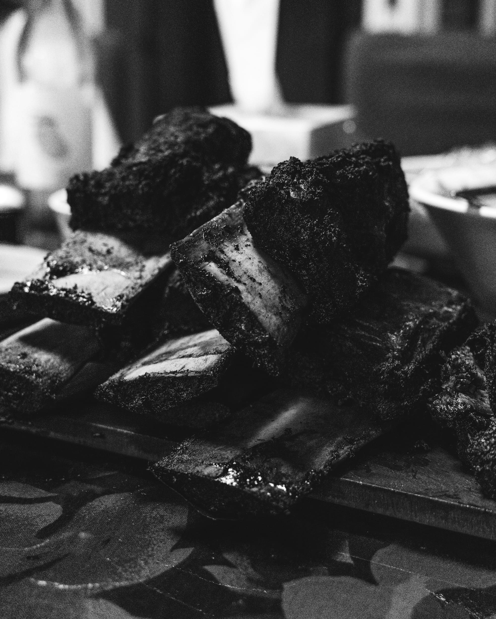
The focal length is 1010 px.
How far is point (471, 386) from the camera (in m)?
0.471
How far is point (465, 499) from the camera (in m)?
0.444
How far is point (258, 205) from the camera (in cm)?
47.2
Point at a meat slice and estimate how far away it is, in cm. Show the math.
Location: (326, 400)
Edge pixels: (195, 502), (460, 296)
Apparent size = sqrt((460 - 195)^2 + (502 - 296)^2) = 336 px
Physical size: about 16.0 cm
Depth = focal length * physical size / apparent size = 1010 * 16.0 / 336 = 48.1 cm
